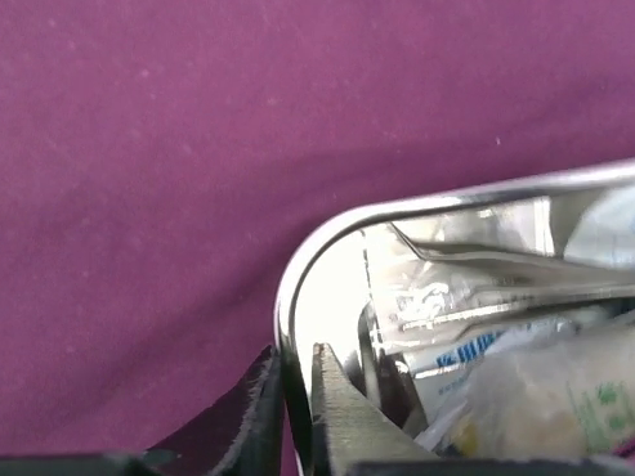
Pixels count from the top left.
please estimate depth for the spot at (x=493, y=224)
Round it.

18 centimeters.

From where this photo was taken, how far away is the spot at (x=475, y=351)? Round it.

17 centimeters.

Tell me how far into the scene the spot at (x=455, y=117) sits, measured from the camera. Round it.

18 centimeters.

